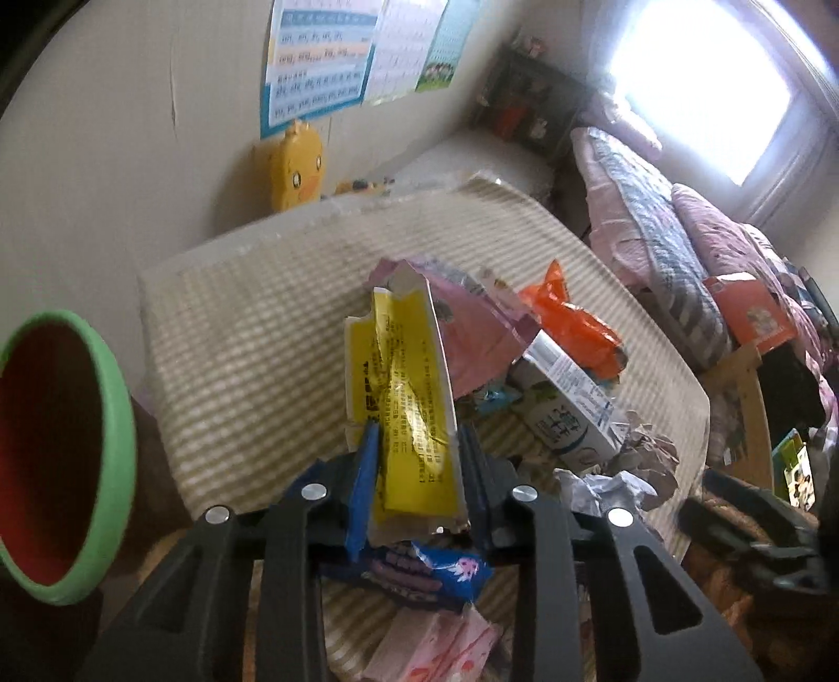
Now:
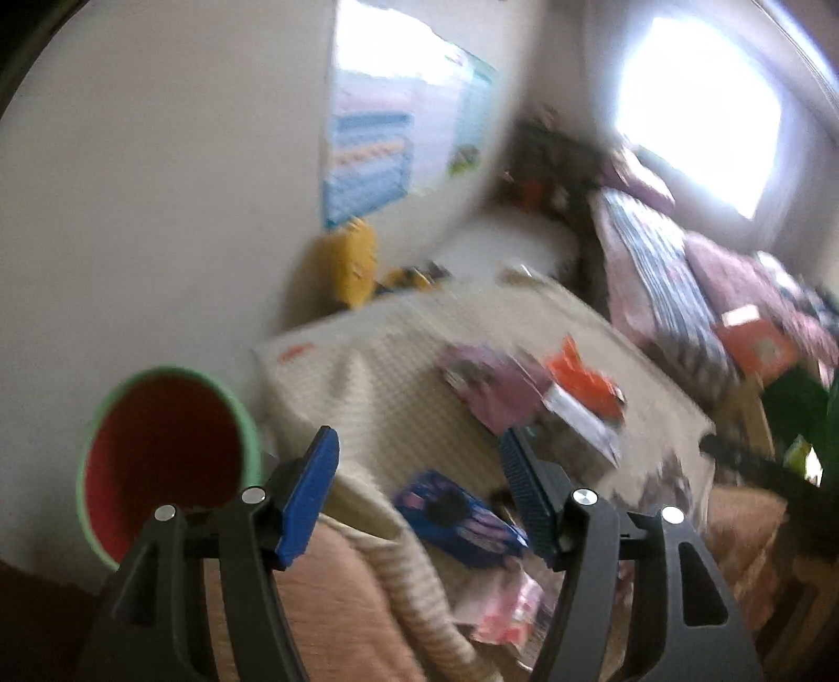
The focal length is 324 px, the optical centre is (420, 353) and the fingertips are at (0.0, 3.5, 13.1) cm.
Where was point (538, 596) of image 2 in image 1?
[488, 645]
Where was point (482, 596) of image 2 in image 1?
[409, 648]
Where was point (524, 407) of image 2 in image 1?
[493, 358]
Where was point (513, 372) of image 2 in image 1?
[477, 301]
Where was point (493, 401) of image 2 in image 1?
[445, 345]
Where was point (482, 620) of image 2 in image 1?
[407, 676]
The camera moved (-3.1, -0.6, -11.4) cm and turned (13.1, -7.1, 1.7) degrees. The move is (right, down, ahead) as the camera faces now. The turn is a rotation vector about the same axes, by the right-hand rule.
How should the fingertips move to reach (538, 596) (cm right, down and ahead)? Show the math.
Match in image 1: (488, 645)
Lens distortion: too large to triangulate
Estimated depth ~ 20.0 cm
Right of the camera ~ 9.8 cm
Down from the camera ~ 20.3 cm
From the fingertips = (right, down, depth) - fingertips = (9.8, 20.3, 20.0) - (0.0, 3.5, 13.1) = (9.8, 16.8, 6.9) cm
Between the fingers? no
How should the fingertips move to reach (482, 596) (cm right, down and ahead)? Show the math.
Match in image 1: (409, 648)
Lens distortion: too large to triangulate
Estimated depth ~ 20.4 cm
Right of the camera ~ 5.0 cm
Down from the camera ~ 19.7 cm
From the fingertips = (right, down, depth) - fingertips = (5.0, 19.7, 20.4) - (0.0, 3.5, 13.1) = (5.0, 16.2, 7.3) cm
Between the fingers? no
